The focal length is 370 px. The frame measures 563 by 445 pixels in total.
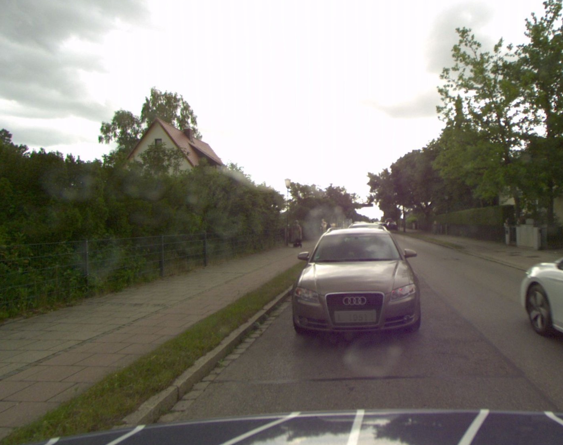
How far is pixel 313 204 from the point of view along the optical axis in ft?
102

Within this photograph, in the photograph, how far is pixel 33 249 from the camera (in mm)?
7329

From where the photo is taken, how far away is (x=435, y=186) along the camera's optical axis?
42249 mm

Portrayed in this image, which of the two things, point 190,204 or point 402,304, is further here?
point 190,204

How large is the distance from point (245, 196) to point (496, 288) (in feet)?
36.3

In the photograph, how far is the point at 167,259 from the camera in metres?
10.6

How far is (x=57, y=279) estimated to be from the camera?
727 centimetres

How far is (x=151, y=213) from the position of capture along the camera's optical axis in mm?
10507

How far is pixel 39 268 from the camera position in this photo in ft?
24.7

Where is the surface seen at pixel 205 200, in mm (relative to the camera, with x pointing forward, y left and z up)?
(14575, 2541, 816)

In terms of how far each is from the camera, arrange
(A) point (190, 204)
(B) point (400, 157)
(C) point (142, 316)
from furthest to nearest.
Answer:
1. (B) point (400, 157)
2. (A) point (190, 204)
3. (C) point (142, 316)

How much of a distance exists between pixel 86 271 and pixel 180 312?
2.03m

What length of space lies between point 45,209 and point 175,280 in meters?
3.18

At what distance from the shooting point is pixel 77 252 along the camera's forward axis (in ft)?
24.7

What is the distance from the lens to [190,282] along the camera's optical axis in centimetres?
1025

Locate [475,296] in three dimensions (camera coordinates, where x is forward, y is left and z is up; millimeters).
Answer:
(7201, -4239, -1606)

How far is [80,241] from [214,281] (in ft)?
10.9

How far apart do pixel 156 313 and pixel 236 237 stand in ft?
28.2

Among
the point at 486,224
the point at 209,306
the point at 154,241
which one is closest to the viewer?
the point at 209,306

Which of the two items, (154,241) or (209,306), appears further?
(154,241)

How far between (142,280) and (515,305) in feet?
26.8

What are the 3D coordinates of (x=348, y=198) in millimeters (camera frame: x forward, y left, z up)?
(61152, -12000, 4020)

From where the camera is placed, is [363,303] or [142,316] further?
[142,316]
